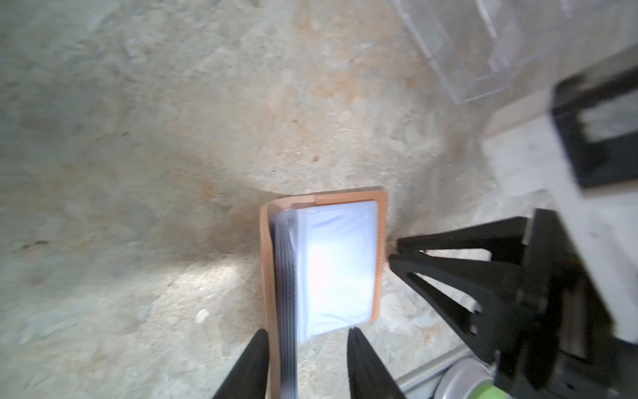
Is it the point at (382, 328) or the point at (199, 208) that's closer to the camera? It looks like the point at (199, 208) is nearer.
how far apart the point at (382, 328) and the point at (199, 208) Roughly 18 centimetres.
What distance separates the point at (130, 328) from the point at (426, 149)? Approximately 23 centimetres.
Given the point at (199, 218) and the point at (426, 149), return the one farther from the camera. Farther: the point at (426, 149)
